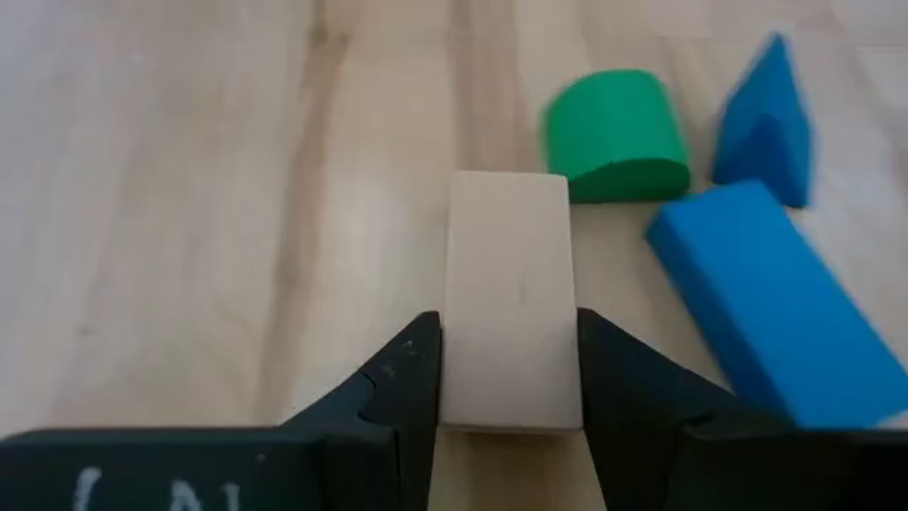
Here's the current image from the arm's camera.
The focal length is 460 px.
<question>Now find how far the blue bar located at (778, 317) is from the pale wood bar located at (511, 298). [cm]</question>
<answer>5.2 cm</answer>
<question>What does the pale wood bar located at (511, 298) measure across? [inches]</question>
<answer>1.1 in</answer>
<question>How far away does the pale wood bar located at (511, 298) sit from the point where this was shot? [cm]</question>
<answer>9.6 cm</answer>
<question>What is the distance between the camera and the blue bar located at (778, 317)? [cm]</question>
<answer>8.8 cm</answer>
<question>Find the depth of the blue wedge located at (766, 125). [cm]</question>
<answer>10.2 cm</answer>
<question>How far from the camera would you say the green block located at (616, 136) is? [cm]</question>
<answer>10.4 cm</answer>
